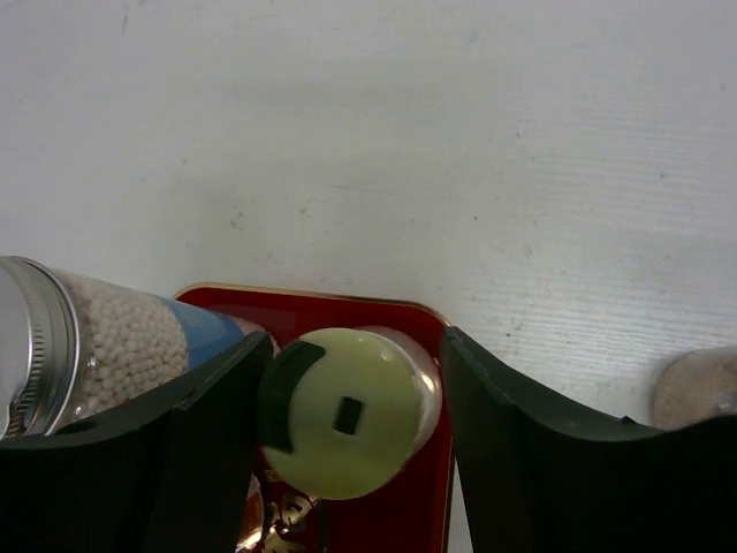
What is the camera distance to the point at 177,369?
5.99 inches

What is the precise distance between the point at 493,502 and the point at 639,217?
7.88 inches

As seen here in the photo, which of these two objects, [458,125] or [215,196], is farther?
[215,196]

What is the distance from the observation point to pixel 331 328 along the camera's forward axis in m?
0.13

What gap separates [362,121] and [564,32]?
0.13m

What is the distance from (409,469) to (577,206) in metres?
0.16

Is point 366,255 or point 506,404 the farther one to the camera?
point 366,255

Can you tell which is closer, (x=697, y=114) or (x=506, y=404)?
(x=506, y=404)

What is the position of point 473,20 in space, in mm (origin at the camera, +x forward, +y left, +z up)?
(272, -63, 158)

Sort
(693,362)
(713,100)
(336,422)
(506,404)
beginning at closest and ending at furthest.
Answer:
1. (506,404)
2. (336,422)
3. (693,362)
4. (713,100)

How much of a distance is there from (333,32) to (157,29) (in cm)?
13.6

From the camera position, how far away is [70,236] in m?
0.30

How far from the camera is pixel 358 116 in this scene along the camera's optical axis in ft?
0.90

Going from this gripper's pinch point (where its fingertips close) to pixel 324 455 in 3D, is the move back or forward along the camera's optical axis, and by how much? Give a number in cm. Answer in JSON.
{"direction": "back", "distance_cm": 3.5}

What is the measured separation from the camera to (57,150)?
0.32 m

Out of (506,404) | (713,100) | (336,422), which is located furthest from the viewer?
(713,100)

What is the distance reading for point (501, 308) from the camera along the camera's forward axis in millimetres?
232

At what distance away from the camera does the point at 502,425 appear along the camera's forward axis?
2.89 inches

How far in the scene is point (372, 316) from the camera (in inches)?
9.20

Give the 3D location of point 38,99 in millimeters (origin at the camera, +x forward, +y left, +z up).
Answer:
(333, 247, 134)

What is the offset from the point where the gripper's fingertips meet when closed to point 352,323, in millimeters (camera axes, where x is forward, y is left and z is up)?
(94, 4, -3)

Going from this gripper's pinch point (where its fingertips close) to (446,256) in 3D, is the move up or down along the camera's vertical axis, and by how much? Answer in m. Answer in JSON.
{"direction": "up", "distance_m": 0.032}

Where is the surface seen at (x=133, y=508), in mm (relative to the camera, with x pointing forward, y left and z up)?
(64, 34, -32)

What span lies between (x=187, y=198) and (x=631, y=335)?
0.864 feet

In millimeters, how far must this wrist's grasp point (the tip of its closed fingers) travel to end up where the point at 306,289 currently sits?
112

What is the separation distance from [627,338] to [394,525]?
145 mm

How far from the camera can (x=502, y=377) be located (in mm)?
98
